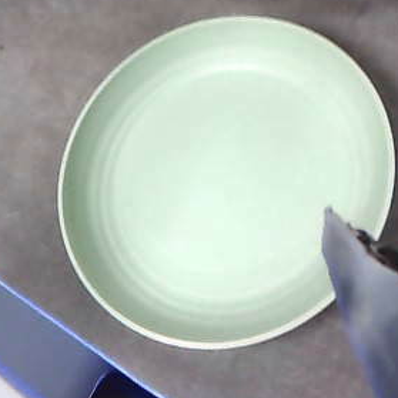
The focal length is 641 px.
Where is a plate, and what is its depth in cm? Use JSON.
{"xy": [113, 93], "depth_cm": 43.1}
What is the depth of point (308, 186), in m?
0.365
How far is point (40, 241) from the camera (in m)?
0.435
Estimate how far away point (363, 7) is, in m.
0.396
